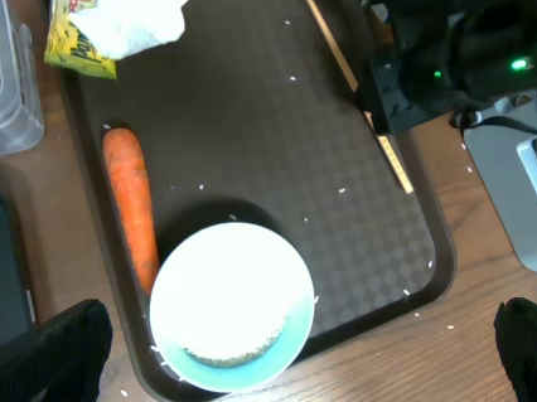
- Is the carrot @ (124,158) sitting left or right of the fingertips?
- Left.
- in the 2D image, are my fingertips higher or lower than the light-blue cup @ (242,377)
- Higher.
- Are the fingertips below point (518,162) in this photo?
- Yes.
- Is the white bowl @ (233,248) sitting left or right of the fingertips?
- Left.
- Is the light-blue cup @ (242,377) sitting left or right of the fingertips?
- Left.
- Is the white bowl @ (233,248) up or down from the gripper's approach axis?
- Down.
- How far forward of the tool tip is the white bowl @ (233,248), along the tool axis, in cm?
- Around 19.3 cm.
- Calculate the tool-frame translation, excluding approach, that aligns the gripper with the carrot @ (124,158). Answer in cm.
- 14.1 cm to the left; 5.6 cm down.
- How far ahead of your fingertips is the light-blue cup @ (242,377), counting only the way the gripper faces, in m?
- Around 0.135 m.
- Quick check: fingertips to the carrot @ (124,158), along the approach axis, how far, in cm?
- Around 22.0 cm.
